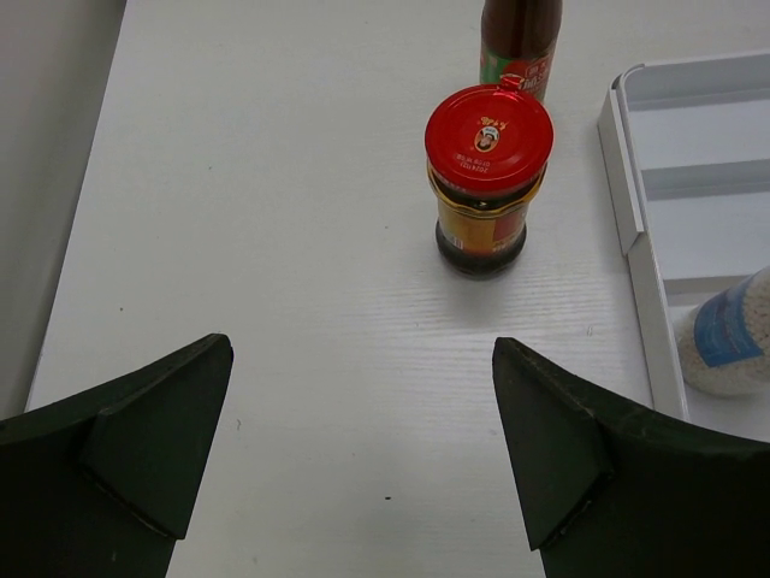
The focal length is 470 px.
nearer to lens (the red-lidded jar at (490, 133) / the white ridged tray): red-lidded jar
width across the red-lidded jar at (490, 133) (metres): 0.060
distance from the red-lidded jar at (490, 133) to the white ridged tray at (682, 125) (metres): 0.222
